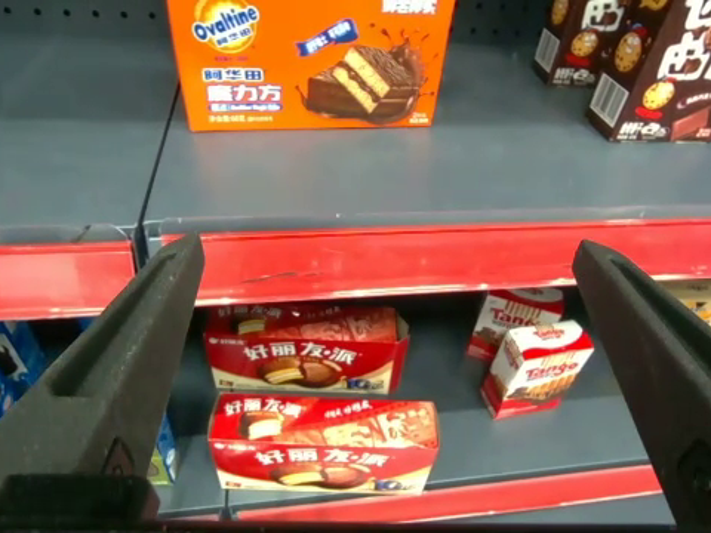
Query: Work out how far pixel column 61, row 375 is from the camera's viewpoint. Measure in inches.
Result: 3.1
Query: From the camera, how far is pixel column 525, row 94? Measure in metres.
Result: 0.390
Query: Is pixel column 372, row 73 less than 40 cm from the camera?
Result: yes
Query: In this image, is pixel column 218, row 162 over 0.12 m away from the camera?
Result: yes
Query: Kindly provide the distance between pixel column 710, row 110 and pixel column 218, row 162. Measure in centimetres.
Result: 33.3
